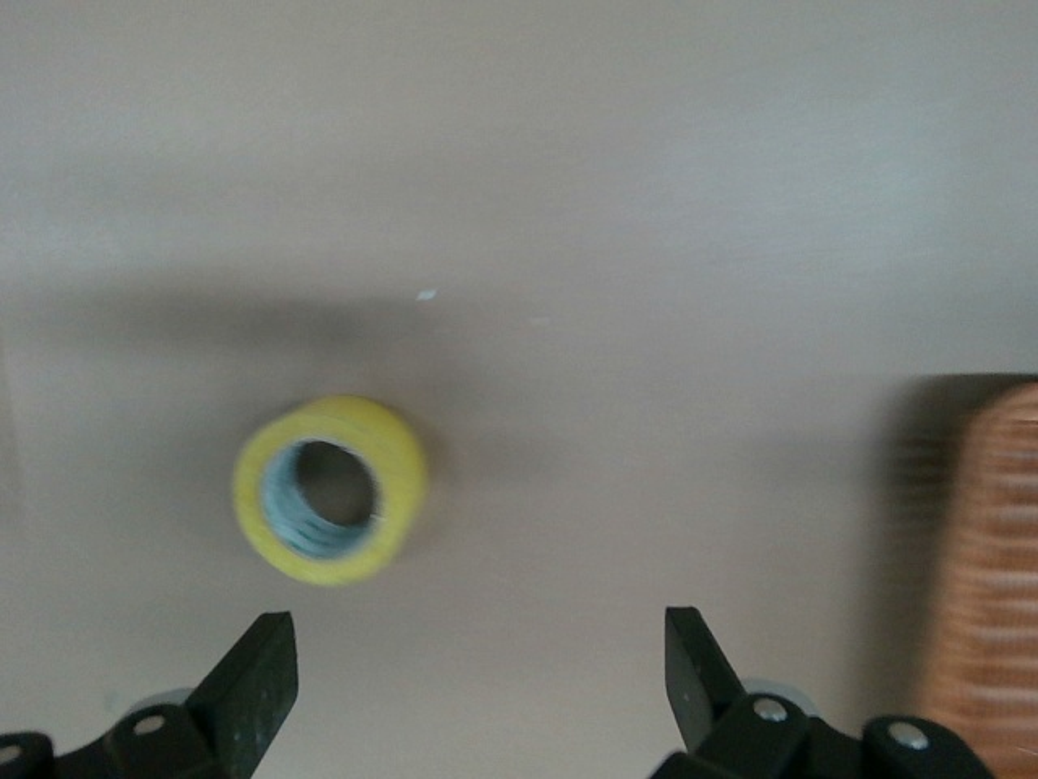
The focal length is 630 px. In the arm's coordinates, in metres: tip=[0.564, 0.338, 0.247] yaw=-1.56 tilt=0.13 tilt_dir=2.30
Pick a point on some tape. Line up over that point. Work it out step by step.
Tape: pixel (308, 547)
Going straight down, the gripper lands at: (539, 411)
Error right in the picture: about -0.136 m
Error up in the picture: about -0.073 m
Picture right, in the arm's axes = (cos(yaw), sin(yaw)) = (cos(-1.56), sin(-1.56)) = (0.011, -1.000)
Picture up, in the arm's axes = (-sin(yaw), cos(yaw)) = (1.000, 0.011)
Move = error right * picture right + error up * picture up = -0.136 * (0.011, -1.000) + (-0.073) * (1.000, 0.011) = (-0.074, 0.135) m
Target = tip + move = (0.564, 0.338) + (-0.074, 0.135) = (0.490, 0.473) m
Length of the move = sqrt((-0.074)^2 + 0.135^2) = 0.154 m
Lined up already (within 0.02 m)? 0.154 >= 0.02, so no
